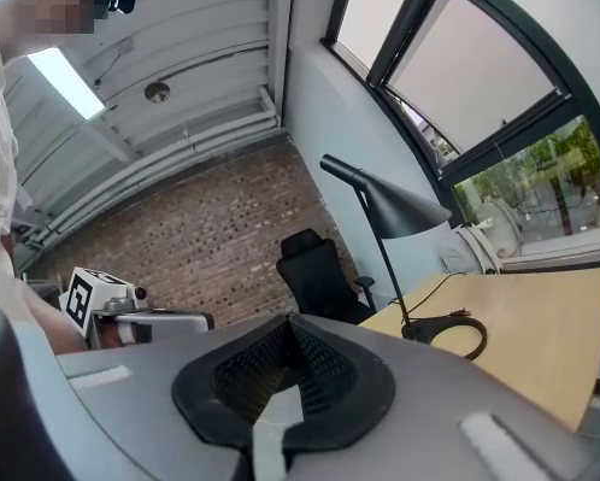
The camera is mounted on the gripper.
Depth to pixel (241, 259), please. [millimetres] That's 1883mm.
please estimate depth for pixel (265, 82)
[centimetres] Looks like 160.4cm.
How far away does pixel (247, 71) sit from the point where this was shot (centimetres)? It's roughly 138.0cm from the lens.
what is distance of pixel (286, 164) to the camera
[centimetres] Pixel (286, 164) sits about 208.6cm away.
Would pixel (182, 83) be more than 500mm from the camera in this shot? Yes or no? Yes.
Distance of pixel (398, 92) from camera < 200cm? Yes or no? Yes.
